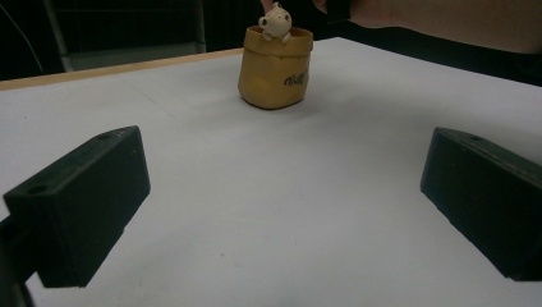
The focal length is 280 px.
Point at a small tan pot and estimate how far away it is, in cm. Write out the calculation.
Position in the image: (274, 76)
Endpoints: (269, 109), (279, 38)
Size in the image = √((279 - 269)² + (109 - 38)²) = 72 px
Actual size ≈ 7.5 cm
Distance = focal length × actual size / size in the image = 280 × 7.5 / 72 = 29.2 cm
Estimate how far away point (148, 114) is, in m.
0.287
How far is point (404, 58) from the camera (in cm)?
59.0
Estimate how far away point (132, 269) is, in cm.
14.3
